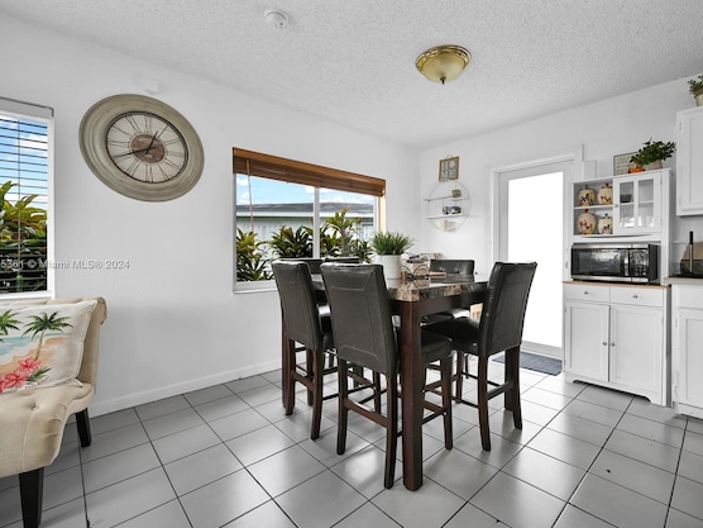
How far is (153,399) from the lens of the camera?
274 centimetres

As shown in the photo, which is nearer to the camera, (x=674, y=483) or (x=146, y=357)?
(x=674, y=483)

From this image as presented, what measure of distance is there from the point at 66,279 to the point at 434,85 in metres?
3.09

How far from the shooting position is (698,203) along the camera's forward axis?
2.42 m

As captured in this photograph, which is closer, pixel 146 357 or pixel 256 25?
pixel 256 25

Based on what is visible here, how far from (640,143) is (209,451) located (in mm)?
4047

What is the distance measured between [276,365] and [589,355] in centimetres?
279

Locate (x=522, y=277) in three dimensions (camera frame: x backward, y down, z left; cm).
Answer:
(-197, 8, -99)

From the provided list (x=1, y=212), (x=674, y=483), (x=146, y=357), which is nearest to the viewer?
(x=674, y=483)

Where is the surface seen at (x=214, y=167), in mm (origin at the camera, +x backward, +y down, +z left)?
(-3053, -814, 1152)

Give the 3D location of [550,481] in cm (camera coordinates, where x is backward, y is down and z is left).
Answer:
(-167, 107, -99)

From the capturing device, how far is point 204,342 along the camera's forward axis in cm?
300

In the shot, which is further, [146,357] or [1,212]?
[146,357]

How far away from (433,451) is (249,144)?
9.38 feet

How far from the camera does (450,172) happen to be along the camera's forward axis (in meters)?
4.44

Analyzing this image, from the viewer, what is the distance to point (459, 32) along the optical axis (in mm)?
2223

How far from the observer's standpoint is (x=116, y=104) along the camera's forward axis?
2571 mm

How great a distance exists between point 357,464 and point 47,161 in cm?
267

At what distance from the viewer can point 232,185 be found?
315 centimetres

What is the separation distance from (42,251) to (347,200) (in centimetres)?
273

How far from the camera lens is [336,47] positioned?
2440 mm

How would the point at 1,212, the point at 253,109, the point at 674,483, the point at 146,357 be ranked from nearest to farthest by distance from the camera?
the point at 674,483, the point at 1,212, the point at 146,357, the point at 253,109

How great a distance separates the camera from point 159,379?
279 centimetres
